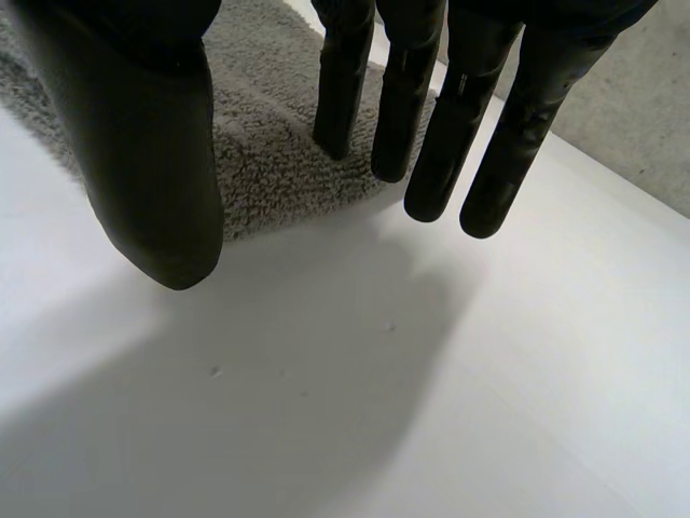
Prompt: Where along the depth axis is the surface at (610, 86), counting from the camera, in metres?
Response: 0.534 metres

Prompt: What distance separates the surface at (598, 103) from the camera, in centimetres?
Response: 54.6 centimetres

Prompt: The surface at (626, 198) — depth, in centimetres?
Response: 49.6 centimetres

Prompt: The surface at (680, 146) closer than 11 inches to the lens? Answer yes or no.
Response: No

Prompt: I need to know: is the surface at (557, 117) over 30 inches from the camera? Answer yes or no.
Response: No

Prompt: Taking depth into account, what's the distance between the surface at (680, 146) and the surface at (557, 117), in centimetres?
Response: 14.6 centimetres

